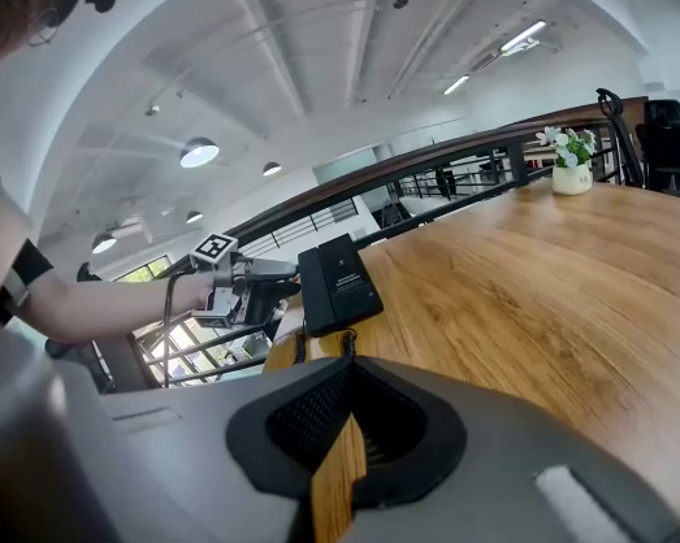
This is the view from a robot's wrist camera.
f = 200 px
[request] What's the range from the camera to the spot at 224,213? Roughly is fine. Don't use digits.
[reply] Five hundred twenty-nine centimetres.
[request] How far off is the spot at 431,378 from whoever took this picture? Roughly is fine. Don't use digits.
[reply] Eight centimetres.
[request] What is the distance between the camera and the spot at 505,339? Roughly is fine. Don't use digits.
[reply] Sixteen centimetres.
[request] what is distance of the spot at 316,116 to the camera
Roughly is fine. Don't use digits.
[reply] Four hundred twenty-nine centimetres.
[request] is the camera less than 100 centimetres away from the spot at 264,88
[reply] No.
